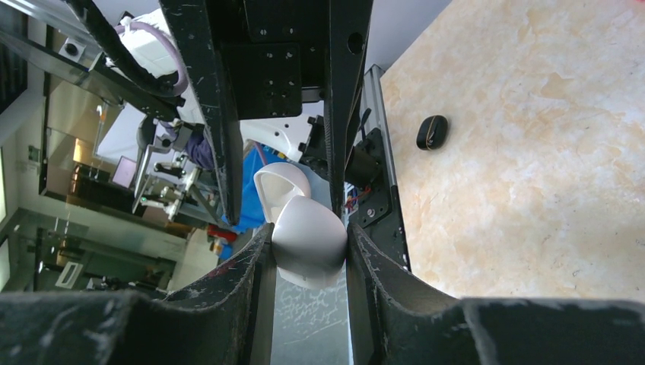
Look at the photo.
[request] Toward the small black case at (433, 131): must the lid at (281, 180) shift left or right in the frame?
[reply] right
[request] Is the small black case at (433, 131) a place that the lid reaches by moving closer to the camera or farther from the camera?
[reply] farther
[request] With the gripper camera view in mind, would the small black case at (433, 131) be wider than 80 mm?
[reply] no
